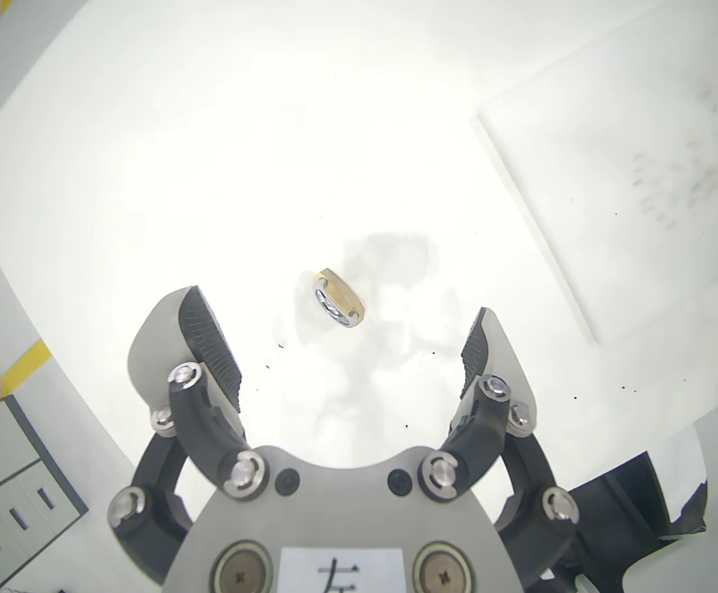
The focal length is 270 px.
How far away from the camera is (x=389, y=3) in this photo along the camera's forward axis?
17.1 cm

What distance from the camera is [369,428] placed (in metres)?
0.24

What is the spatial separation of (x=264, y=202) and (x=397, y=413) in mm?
207

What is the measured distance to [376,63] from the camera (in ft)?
0.59

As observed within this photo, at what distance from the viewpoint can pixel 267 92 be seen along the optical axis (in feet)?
0.63

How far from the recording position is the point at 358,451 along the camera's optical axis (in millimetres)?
244

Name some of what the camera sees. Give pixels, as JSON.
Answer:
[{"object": "small brass padlock", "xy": [337, 293]}]

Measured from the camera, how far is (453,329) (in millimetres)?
211

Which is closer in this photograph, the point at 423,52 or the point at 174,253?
the point at 423,52

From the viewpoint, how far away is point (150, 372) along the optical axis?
8.1 cm

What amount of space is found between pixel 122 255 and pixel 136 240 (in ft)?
0.07

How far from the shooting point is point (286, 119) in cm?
19.4

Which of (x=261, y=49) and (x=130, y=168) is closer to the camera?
(x=261, y=49)

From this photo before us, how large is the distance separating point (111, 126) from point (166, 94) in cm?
5.8

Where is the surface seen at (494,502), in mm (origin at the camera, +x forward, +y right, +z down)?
(242, 137, 194)

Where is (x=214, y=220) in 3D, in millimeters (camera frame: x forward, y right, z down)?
(215, -110, -62)

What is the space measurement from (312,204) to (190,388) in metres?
0.16

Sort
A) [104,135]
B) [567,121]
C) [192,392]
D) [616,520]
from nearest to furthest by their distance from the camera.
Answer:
[192,392]
[567,121]
[104,135]
[616,520]
